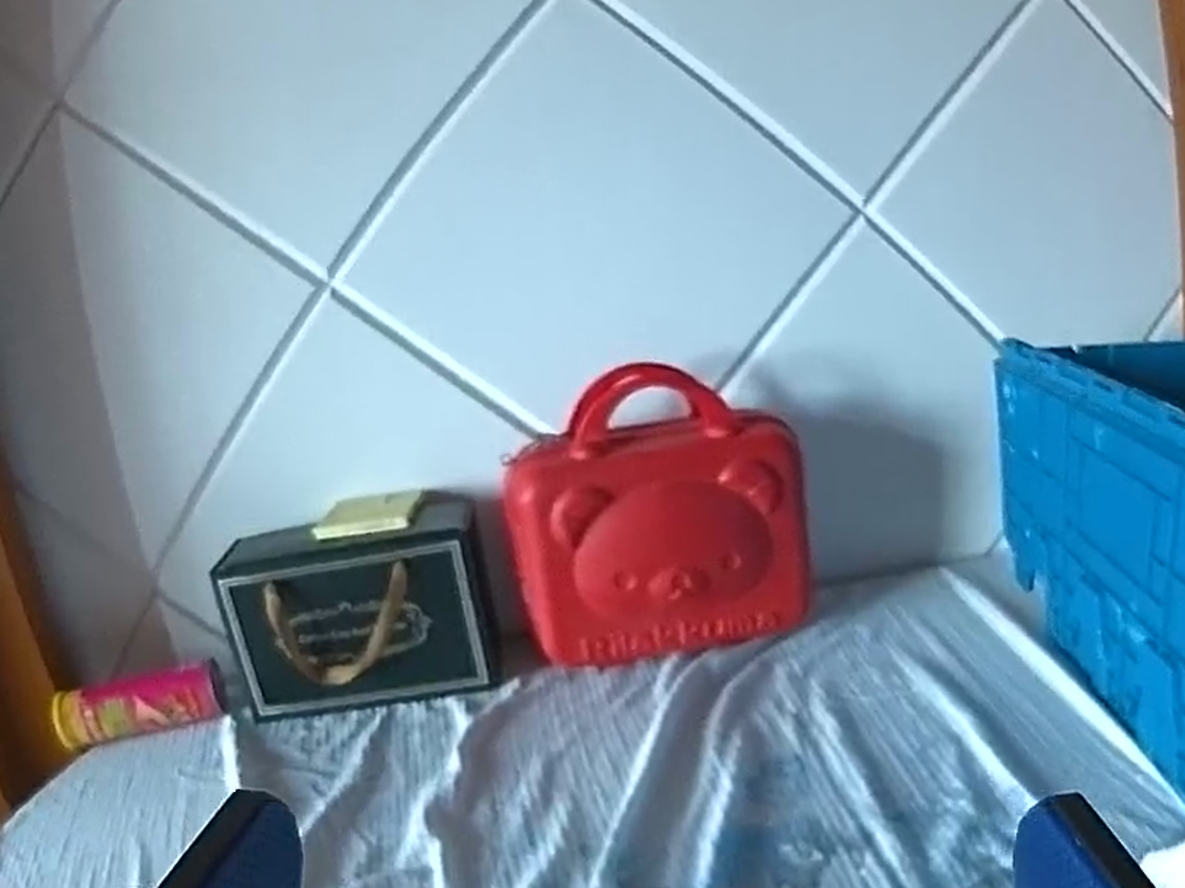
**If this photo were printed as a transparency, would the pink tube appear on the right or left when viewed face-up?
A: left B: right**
A: left

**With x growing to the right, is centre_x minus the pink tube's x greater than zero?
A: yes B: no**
A: yes

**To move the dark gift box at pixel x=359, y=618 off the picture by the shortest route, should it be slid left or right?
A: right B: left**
B: left

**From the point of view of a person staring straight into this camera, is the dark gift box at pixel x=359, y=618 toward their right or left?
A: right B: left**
A: right

